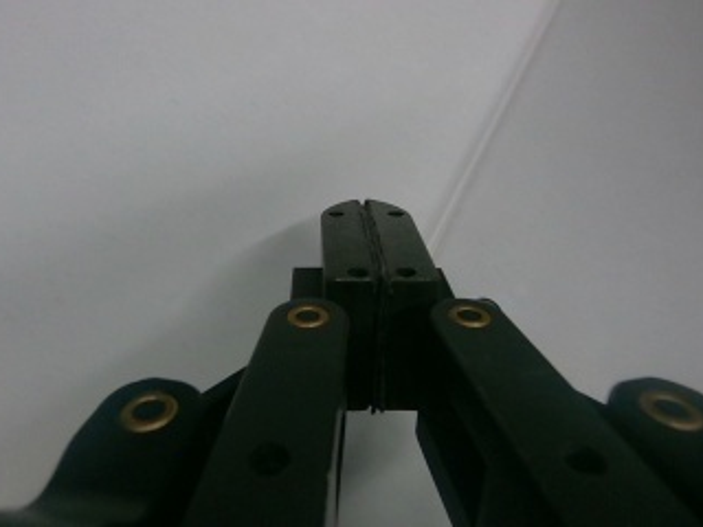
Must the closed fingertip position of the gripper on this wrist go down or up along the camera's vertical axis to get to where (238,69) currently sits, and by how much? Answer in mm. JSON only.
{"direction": "up", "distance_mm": 48}

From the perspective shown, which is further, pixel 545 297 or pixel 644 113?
pixel 644 113

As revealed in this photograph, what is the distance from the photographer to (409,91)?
0.453 ft

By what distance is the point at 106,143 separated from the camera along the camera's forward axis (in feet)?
0.357

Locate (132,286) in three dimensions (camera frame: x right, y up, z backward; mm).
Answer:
(-45, -5, -97)

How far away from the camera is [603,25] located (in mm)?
174

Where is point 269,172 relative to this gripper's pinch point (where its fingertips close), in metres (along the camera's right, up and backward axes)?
(-0.020, 0.018, -0.008)

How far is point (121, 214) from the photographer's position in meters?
0.103

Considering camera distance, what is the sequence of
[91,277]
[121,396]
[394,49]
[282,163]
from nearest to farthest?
[121,396], [91,277], [282,163], [394,49]

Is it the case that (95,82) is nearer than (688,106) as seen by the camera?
Yes

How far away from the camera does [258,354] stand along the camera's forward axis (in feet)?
0.215

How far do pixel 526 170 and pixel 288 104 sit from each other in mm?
68

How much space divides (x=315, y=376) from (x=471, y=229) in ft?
0.234

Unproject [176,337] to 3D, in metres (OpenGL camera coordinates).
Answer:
(-0.032, -0.014, -0.087)

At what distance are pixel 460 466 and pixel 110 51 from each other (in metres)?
0.125

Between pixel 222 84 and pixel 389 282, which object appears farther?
pixel 222 84

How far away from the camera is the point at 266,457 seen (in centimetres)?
5.2

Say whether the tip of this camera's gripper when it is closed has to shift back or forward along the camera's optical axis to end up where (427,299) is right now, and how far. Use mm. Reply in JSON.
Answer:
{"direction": "back", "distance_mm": 29}

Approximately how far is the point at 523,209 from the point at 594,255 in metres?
0.022

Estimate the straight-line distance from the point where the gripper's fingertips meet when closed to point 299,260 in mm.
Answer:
15

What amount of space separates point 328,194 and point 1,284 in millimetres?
70

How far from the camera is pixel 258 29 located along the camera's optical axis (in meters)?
0.135

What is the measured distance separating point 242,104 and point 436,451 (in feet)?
0.311

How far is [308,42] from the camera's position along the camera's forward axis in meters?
0.137

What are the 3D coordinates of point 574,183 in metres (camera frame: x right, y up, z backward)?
(0.063, 0.023, -0.137)

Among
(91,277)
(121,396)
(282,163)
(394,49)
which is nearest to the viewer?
(121,396)

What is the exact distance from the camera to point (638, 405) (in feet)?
0.198
